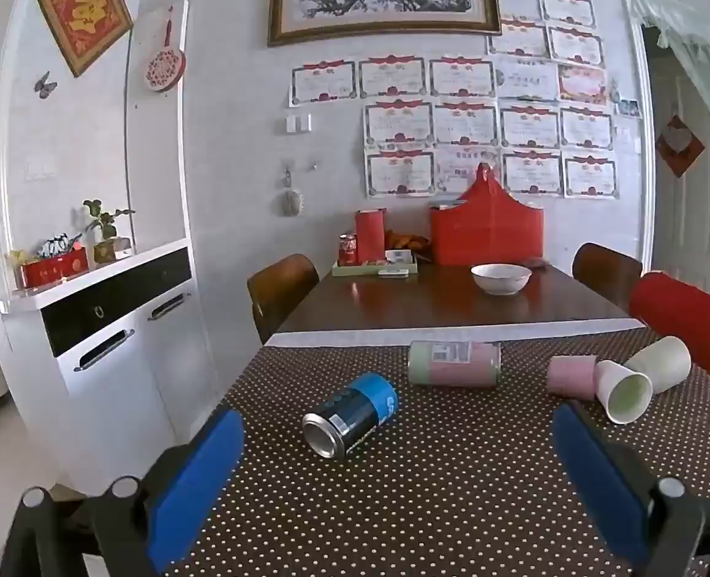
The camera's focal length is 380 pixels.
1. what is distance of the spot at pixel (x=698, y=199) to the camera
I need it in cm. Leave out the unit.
162.1
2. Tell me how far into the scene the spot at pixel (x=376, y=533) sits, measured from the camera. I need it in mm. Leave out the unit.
308
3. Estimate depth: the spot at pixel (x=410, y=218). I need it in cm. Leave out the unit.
153.2
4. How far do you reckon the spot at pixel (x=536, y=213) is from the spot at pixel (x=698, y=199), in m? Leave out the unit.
1.597
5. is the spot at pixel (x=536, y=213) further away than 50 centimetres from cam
Yep
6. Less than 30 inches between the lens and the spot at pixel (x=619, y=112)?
Nope
